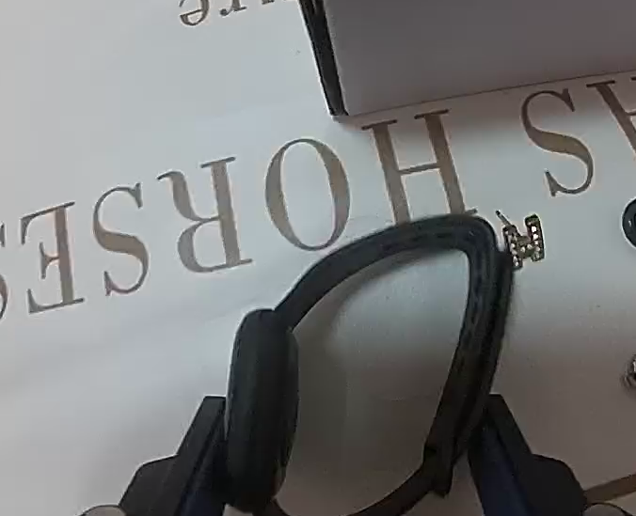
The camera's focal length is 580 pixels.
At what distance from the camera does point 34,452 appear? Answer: That's 5.5 inches.
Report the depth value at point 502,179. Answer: About 5.4 inches from the camera.
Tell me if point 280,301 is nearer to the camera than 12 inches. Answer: Yes
